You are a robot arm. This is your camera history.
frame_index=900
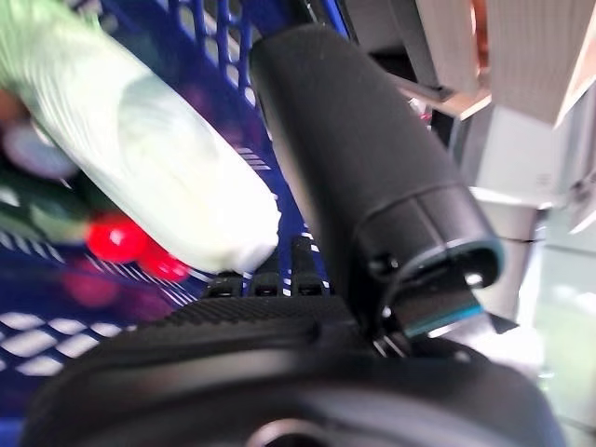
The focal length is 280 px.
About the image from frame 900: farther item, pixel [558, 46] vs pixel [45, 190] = pixel [45, 190]
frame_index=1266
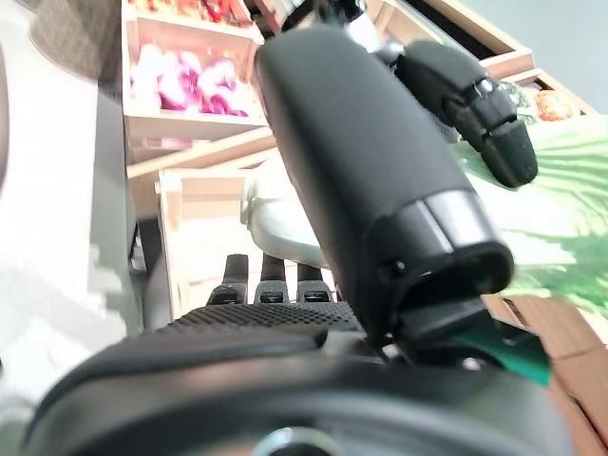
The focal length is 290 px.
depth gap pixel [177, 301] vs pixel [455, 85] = 20.4 centimetres
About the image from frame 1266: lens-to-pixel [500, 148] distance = 17.2 centimetres
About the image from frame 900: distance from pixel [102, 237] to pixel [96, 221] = 1.7 centimetres
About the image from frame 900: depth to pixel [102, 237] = 29.4 centimetres
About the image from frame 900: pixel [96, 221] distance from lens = 29.2 centimetres
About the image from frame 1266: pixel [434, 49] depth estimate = 19.9 centimetres
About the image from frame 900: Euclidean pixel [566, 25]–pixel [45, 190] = 40.3 centimetres
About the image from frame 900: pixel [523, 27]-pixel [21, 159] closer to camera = pixel [523, 27]
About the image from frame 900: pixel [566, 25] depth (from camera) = 15.2 centimetres
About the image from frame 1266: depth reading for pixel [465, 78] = 17.9 centimetres
